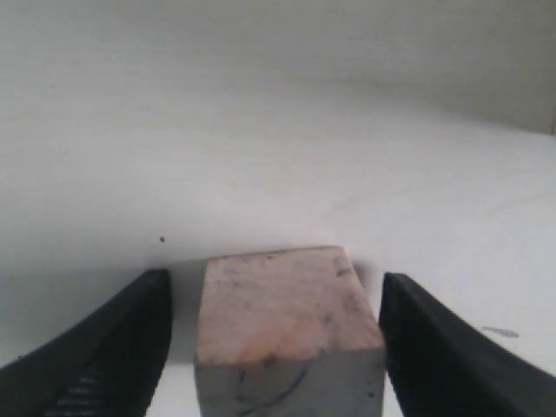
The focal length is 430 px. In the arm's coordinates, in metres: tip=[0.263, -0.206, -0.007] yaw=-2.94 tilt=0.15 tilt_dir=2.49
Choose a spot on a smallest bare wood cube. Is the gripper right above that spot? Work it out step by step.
Smallest bare wood cube: pixel (290, 347)
Going straight down, the gripper lands at: (282, 303)
Gap right in the picture ~ -0.001 m
Gap up in the picture ~ 0.015 m, after correcting for the viewing angle (in raw pixels, the point is below the landing spot)
Picture right, in the arm's axes = (cos(yaw), sin(yaw)) = (cos(-2.94), sin(-2.94)) = (-0.980, -0.200)
Picture up, in the arm's axes = (-sin(yaw), cos(yaw)) = (0.200, -0.980)
Move = gap right * picture right + gap up * picture up = -0.001 * (-0.980, -0.200) + 0.015 * (0.200, -0.980) = (0.004, -0.014) m
New position = tip + move = (0.263, -0.206) + (0.004, -0.014) = (0.267, -0.220) m
Distance to move = sqrt(0.004**2 + (-0.014)**2) = 0.015 m
Lined up (within 0.02 m)? 0.015 < 0.02, so yes
